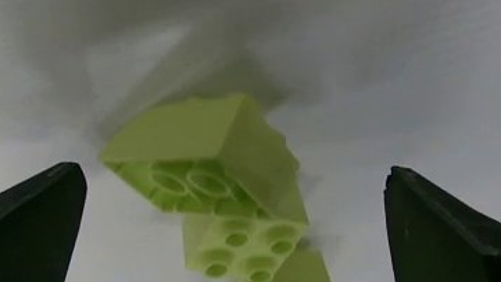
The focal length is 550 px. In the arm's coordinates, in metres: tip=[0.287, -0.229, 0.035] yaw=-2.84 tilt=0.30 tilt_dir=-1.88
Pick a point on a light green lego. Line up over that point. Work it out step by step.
Light green lego: pixel (199, 154)
Going straight down, the gripper lands at: (224, 178)
Offset right in the image ≈ -0.007 m
Offset up in the image ≈ 0.015 m
Image right, in the arm's axes = (cos(yaw), sin(yaw)) = (cos(-2.84), sin(-2.84)) = (-0.955, -0.297)
Image up, in the arm's axes = (-sin(yaw), cos(yaw)) = (0.297, -0.955)
Move = offset right · image right + offset up · image up = -0.007 · (-0.955, -0.297) + 0.015 · (0.297, -0.955) = (0.011, -0.012) m
Target = tip + move = (0.287, -0.229) + (0.011, -0.012) = (0.298, -0.241) m
Distance to move = √(0.011² + (-0.012)²) = 0.016 m
Lined up before moving (within 0.02 m)? 0.016 < 0.02, so yes
